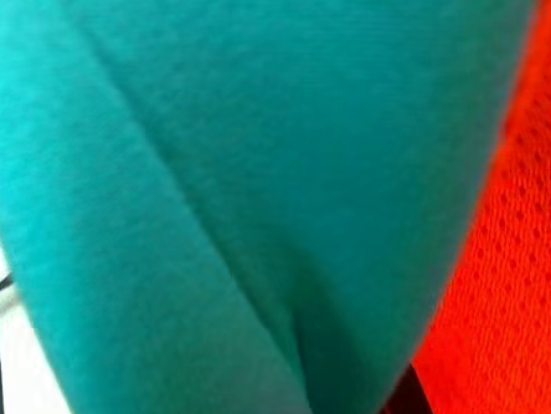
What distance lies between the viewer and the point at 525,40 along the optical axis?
0.065 m

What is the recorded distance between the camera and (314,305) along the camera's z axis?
0.199 ft

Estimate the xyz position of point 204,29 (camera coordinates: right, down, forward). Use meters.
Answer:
(-0.008, -0.019, 0.053)

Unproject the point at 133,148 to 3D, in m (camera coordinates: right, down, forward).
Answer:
(-0.015, -0.006, 0.052)

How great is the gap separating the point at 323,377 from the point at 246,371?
1.2 cm

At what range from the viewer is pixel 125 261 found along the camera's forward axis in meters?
0.052

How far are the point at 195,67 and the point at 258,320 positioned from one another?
0.097 ft

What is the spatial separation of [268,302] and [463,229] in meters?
0.028

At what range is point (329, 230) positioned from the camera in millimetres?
59

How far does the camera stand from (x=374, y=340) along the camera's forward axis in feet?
0.205

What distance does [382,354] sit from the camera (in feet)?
0.207

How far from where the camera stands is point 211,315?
0.055m

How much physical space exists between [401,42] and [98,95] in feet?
0.112

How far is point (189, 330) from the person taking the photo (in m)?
0.054

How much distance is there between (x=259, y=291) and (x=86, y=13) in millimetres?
37

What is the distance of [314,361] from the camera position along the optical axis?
6.2 centimetres

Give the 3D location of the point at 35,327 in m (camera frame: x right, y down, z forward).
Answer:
(-0.027, 0.014, 0.053)
